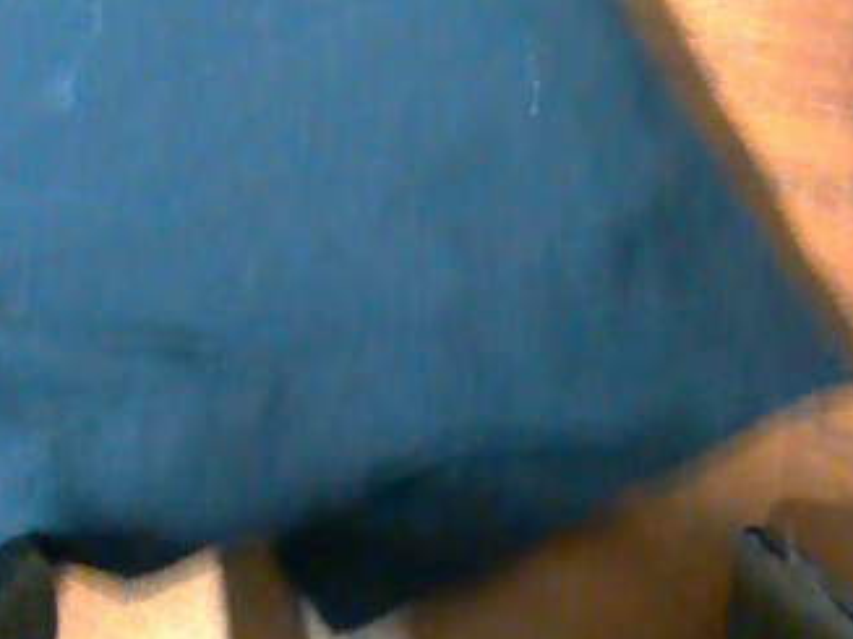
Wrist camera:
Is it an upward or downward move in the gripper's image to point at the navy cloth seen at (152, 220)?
Move the hand up.
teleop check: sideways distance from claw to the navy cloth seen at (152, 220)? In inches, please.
1.4 in left, more or less.
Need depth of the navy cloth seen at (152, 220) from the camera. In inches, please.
The navy cloth seen at (152, 220) sits about 5.2 in away.
